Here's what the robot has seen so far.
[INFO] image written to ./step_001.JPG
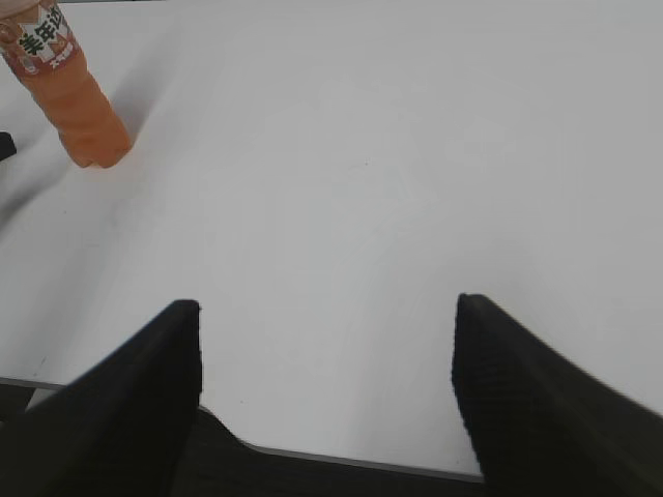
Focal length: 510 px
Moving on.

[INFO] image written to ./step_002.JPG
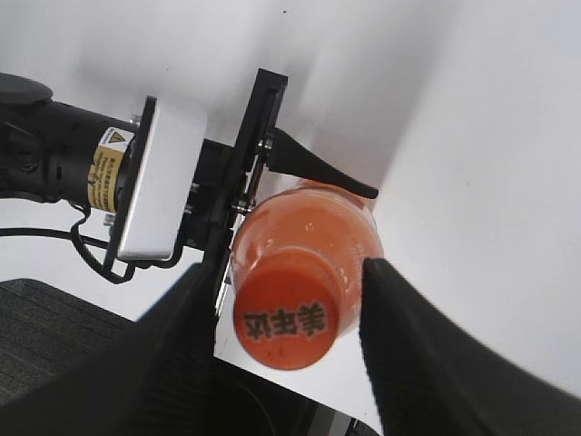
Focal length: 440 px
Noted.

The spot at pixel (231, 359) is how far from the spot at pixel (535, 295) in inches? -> 9.6 inches
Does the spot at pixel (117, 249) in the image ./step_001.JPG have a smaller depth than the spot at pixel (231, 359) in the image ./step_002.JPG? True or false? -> False
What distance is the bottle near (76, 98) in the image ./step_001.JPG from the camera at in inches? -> 15.0 inches
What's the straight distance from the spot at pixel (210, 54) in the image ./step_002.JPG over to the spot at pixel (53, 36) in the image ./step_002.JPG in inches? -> 5.2 inches
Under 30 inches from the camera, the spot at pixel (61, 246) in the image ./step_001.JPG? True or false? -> True
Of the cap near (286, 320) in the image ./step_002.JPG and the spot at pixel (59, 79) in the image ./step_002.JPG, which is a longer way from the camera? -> The spot at pixel (59, 79) in the image ./step_002.JPG
